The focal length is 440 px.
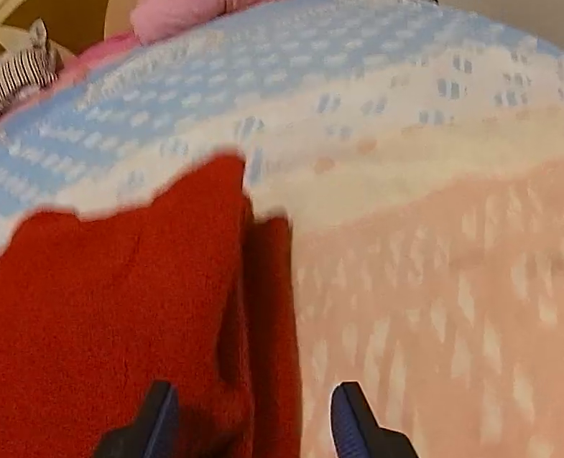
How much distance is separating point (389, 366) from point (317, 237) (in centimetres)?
9.3

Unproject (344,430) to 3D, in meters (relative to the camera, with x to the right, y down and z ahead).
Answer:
(0.016, 0.049, 0.100)

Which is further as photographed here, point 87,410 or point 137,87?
point 137,87

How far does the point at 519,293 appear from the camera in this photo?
0.170 meters

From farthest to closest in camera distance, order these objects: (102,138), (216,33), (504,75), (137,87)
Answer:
(216,33)
(137,87)
(102,138)
(504,75)

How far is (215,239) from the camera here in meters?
0.197

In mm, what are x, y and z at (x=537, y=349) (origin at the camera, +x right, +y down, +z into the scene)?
(100, 44, 146)

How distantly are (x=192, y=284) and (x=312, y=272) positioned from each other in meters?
0.066

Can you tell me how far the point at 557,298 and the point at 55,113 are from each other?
896 mm

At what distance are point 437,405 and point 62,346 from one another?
6.25 inches

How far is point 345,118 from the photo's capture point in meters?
0.341

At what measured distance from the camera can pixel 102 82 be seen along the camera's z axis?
2.857 ft

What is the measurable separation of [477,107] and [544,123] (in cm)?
5.5

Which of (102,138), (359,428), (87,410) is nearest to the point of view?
(359,428)

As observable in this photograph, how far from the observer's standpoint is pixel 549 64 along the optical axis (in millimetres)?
371

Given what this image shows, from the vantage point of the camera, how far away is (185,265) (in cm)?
18.9

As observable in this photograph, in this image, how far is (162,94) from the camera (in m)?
0.597

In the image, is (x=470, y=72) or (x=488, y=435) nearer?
(x=488, y=435)

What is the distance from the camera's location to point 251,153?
1.105 feet

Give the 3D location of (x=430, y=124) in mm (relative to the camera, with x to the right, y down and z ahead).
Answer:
(107, -77, 301)

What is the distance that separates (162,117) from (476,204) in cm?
39.5

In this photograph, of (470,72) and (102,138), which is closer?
(470,72)

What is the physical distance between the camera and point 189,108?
500mm
